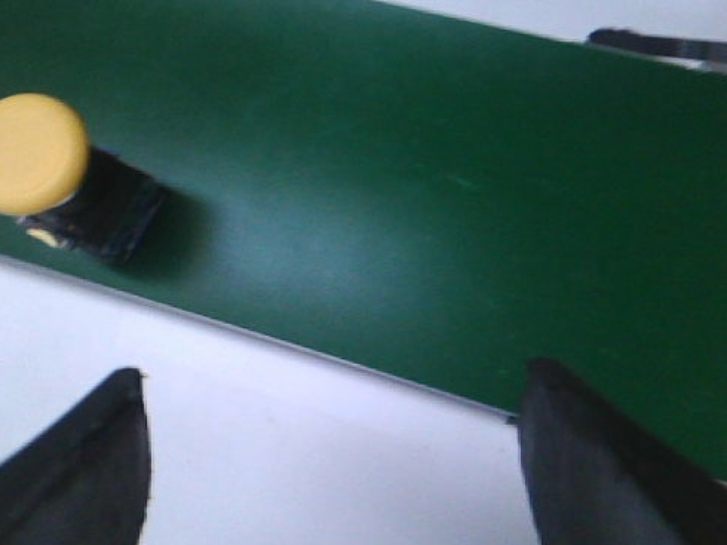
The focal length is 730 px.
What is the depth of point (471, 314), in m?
0.270
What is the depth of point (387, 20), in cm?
29.9
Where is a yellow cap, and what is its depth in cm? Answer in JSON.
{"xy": [25, 147], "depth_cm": 21.7}
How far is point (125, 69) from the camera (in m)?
0.302
